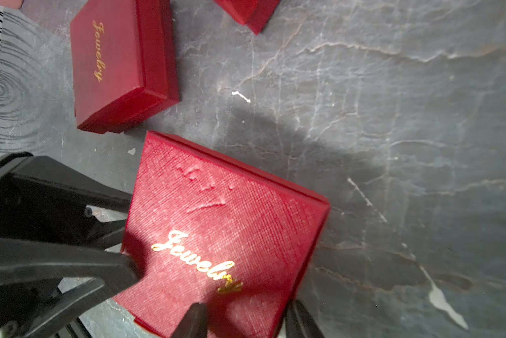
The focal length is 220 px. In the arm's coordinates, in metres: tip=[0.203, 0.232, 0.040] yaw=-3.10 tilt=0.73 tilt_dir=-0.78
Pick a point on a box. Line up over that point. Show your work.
Box: pixel (226, 222)
Where the gripper would land: (246, 311)
Offset right in the image: about -0.004 m
Offset up in the image: about 0.036 m
Image right, in the arm's axes = (cos(yaw), sin(yaw)) = (cos(-3.10), sin(-3.10)) = (-0.999, -0.042)
Image up, in the arm's axes = (-sin(yaw), cos(yaw)) = (0.042, -0.999)
Move = offset right * image right + offset up * image up = -0.004 * (-0.999, -0.042) + 0.036 * (0.042, -0.999) = (0.006, -0.036) m
New position = tip + move = (0.203, 0.232) + (0.006, -0.036) = (0.209, 0.196) m
Length of the move = sqrt(0.006^2 + (-0.036)^2) = 0.036 m
Lined up to begin with (within 0.02 m)? 0.036 >= 0.02, so no
